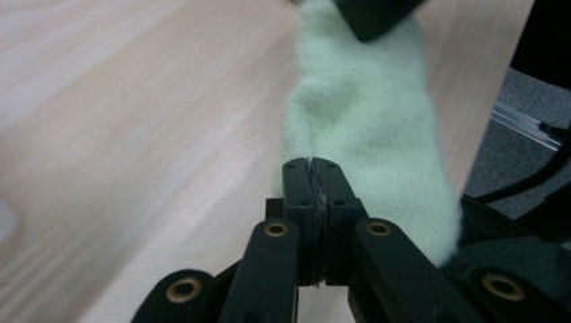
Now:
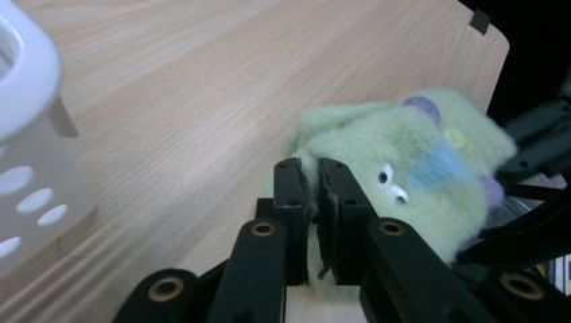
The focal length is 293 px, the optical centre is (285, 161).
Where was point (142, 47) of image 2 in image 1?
[81, 45]
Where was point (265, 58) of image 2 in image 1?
[222, 31]
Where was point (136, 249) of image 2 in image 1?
[65, 267]
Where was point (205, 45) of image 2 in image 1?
[151, 29]
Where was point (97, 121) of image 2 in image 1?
[29, 132]
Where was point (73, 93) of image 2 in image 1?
[5, 106]
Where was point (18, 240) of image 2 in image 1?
out of view
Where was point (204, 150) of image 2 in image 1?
[145, 146]
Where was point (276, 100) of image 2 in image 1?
[233, 77]
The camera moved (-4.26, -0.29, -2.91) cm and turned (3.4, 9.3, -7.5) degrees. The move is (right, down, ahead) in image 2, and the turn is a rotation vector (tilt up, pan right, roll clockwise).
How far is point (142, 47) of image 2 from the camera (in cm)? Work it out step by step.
Same point in image 1: (81, 45)
Lens distortion: small
Corrected for the turn = (81, 45) rotated by (-3.4, -9.3, 7.5) degrees = (27, 19)
Disparity in x = 27 - 142 = -115 px
Pixels from centre = 27 - 285 = -258 px
Depth = (focal length × move right - pixels from centre × move ahead) / disparity = (293 × (-4.26) - (-258) × (-2.91)) / (-115) = (-1248.18 - 750.78) / (-115) = -1998.96 / (-115) = 17.4 cm
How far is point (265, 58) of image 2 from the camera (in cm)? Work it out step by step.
Same point in image 1: (222, 31)
Lens distortion: small
Corrected for the turn = (222, 31) rotated by (-3.4, -9.3, 7.5) degrees = (190, 36)
Disparity in x = 190 - 265 = -75 px
Pixels from centre = 190 - 285 = -95 px
Depth = (focal length × move right - pixels from centre × move ahead) / disparity = (293 × (-4.26) - (-95) × (-2.91)) / (-75) = (-1248.18 - 276.45) / (-75) = -1524.63 / (-75) = 20.3 cm
